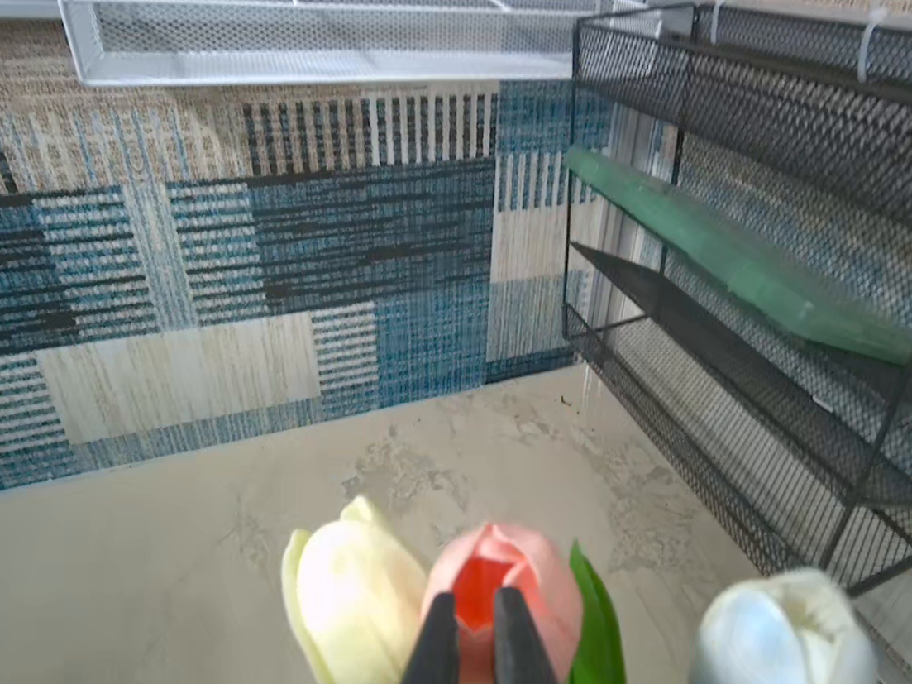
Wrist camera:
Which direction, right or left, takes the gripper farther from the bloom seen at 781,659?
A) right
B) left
B
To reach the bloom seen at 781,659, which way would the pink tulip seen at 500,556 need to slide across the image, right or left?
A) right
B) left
A
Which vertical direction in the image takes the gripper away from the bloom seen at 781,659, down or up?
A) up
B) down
A
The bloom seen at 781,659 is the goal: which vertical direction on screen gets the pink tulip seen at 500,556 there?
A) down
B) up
A
